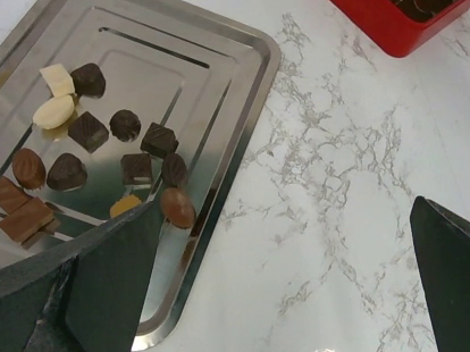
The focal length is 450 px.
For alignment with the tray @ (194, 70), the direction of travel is left.
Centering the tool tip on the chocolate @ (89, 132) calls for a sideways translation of 7.1 inches left.
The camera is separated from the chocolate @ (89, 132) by 15.9 inches.
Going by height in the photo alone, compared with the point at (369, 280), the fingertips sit higher.
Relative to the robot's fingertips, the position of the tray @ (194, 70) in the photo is higher.
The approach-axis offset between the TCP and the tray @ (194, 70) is 11.6 inches.
